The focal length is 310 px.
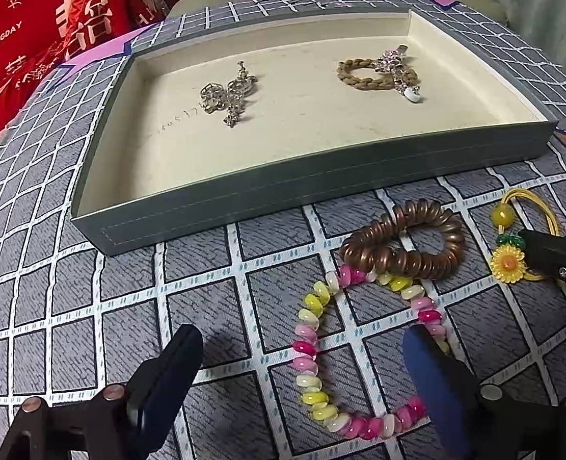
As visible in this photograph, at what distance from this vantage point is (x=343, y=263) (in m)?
0.14

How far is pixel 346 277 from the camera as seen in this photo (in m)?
0.13

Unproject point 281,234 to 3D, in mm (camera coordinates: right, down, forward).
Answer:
(0, 2, 148)

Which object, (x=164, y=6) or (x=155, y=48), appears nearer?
(x=155, y=48)

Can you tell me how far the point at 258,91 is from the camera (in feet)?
0.72

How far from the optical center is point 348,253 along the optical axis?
5.05 inches

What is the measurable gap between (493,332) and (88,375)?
0.19 metres

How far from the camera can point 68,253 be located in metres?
0.16

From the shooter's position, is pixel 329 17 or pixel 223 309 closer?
pixel 223 309

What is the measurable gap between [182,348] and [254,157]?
0.12 meters

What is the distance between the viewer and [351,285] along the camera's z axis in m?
0.13

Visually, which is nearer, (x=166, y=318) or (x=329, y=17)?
(x=166, y=318)

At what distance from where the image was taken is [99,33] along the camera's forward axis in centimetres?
65.3

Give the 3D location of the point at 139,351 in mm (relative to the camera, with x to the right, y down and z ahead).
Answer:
(-66, 54, 124)

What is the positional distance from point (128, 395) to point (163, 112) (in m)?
0.21

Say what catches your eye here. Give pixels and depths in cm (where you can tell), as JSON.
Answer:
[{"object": "grey-green tray", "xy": [299, 197], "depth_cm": 15.0}, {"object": "braided brown bracelet", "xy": [370, 75]}, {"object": "brown coil bracelet", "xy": [396, 261]}]

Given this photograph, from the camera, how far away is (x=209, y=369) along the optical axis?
118mm

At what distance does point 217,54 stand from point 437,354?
300 millimetres
